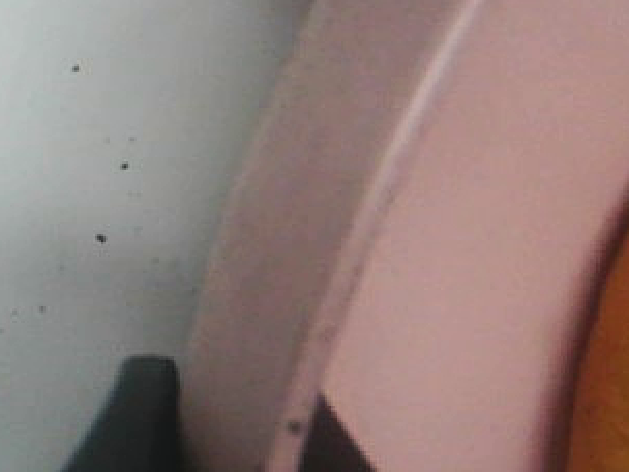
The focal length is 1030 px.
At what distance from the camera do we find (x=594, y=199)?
145 millimetres

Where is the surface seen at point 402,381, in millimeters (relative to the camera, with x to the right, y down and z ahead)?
(11, 18, 132)

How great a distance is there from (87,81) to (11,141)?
17 millimetres

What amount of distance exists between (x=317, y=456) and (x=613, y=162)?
7.0cm

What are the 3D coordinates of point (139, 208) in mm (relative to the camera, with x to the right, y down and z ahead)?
(-32, -5, 188)

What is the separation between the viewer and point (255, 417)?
89mm

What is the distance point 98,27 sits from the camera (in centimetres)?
17.0

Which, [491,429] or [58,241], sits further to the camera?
[58,241]

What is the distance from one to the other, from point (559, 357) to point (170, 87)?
8.0 cm

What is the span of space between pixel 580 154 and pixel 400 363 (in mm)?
37

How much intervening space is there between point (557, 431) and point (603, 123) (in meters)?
0.046

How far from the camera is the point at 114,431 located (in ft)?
0.320

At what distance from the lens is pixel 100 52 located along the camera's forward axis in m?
0.171

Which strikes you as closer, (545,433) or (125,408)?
(125,408)

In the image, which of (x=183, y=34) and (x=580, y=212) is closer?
(x=580, y=212)

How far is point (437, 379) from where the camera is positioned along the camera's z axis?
13.7 cm

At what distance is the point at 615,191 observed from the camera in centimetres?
14.7

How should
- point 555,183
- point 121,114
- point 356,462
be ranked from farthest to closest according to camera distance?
point 121,114 > point 555,183 > point 356,462

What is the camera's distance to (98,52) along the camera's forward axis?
17.1cm

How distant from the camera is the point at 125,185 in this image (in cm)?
18.4

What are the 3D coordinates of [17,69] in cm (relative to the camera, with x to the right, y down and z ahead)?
(-4.8, -2.7, 16.2)

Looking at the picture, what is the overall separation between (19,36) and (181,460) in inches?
3.48

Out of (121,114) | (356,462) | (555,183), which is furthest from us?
(121,114)
